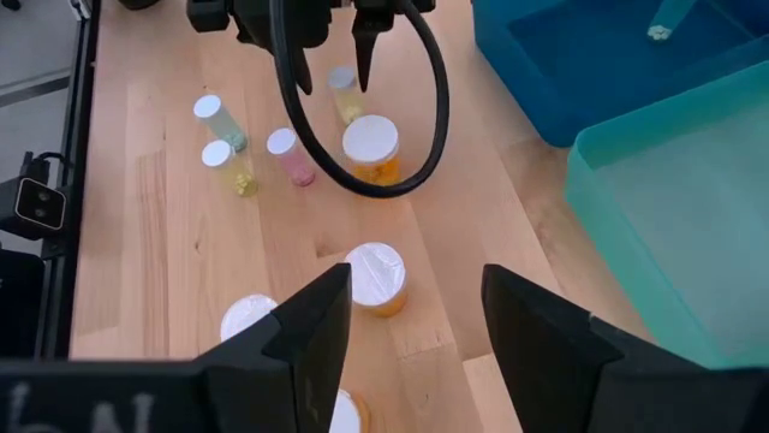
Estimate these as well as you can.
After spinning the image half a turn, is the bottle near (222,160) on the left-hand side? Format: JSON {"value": "no"}
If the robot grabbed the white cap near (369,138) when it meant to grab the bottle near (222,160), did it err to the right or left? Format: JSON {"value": "right"}
